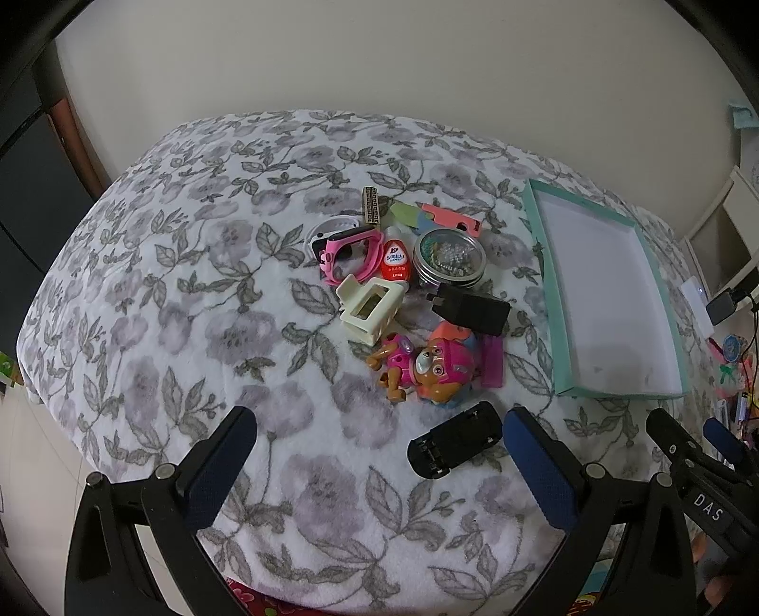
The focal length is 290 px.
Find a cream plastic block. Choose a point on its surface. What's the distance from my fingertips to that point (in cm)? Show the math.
Where the fingertips would meet: pixel (377, 401), depth ≈ 13.1 cm
Cream plastic block: pixel (370, 304), depth ≈ 25.4 cm
Ahead = object depth − fingertip depth = 25.4 − 13.1 = 12.3 cm
Right of the fingertips ≈ -0.7 cm
Down from the fingertips ≈ -5.3 cm
Straight-line distance = √(ahead² + right² + down²) = √(12.3² + (-0.7)² + (-5.3)²) = 13.4 cm
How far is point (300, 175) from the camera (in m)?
0.358
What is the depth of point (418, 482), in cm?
20.0
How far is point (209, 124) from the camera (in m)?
0.475
